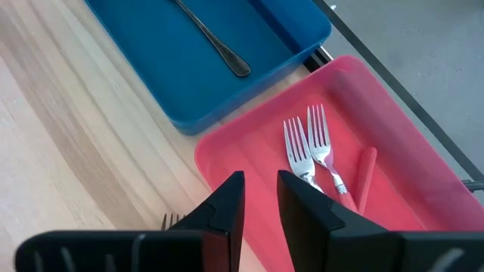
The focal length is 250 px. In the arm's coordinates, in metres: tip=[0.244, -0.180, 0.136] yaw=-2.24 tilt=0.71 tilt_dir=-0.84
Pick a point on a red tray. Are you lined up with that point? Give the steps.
Red tray: at (393, 152)
Where the gripper would land if it went straight down: (231, 204)
Error right in the picture: about 0.167 m
Error up in the picture: about 0.052 m
Picture right, in the arm's axes = (cos(yaw), sin(yaw)) = (cos(-2.24), sin(-2.24)) = (-0.620, -0.784)
Picture up, in the arm's axes = (-sin(yaw), cos(yaw)) = (0.784, -0.620)
Move = error right * picture right + error up * picture up = 0.167 * (-0.620, -0.784) + 0.052 * (0.784, -0.620) = (-0.063, -0.163) m
New position = tip + move = (0.244, -0.180) + (-0.063, -0.163) = (0.181, -0.343) m
Length of the move = sqrt((-0.063)^2 + (-0.163)^2) = 0.175 m
Lined up (within 0.02 m)? 0.175 >= 0.02, so no
